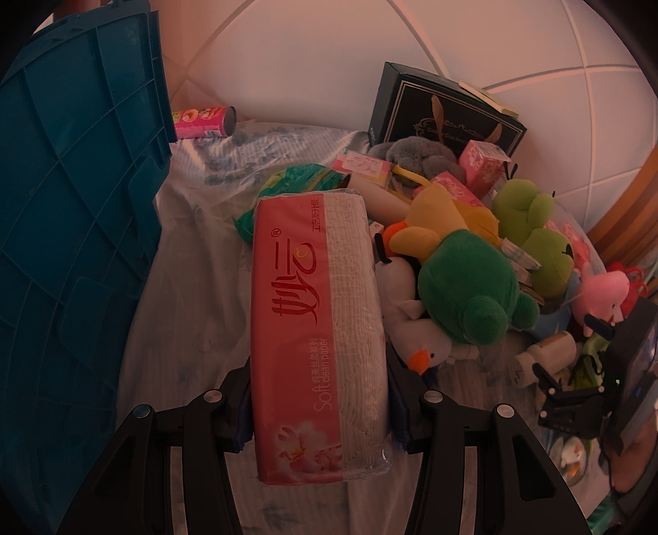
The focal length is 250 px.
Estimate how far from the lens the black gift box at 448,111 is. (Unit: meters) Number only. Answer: 0.318
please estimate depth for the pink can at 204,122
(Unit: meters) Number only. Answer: 0.383
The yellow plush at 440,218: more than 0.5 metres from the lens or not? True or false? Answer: false
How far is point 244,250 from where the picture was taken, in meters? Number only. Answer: 0.289
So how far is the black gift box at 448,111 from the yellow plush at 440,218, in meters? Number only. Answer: 0.247
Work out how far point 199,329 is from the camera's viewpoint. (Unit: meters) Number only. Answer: 0.246
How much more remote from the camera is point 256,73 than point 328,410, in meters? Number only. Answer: 0.307
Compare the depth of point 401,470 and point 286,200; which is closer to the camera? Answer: point 286,200
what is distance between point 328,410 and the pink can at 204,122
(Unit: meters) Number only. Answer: 0.523
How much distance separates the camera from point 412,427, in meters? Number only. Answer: 0.065
